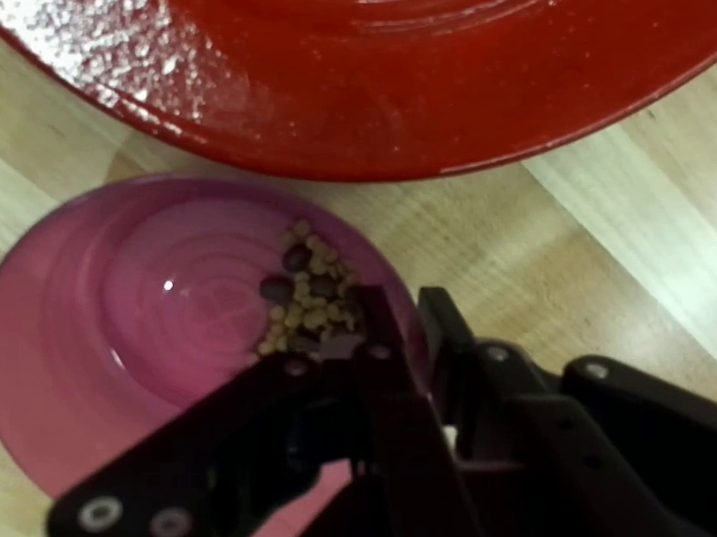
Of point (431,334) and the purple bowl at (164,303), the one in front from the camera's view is point (431,334).
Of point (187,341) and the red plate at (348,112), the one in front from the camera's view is the red plate at (348,112).
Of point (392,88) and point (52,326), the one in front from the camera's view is point (392,88).
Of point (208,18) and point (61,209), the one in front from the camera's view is point (208,18).
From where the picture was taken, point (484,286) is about 210mm away.
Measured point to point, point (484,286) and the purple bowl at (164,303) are 111mm apart.
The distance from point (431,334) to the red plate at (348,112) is 64mm.
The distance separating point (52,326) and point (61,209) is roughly 42mm.
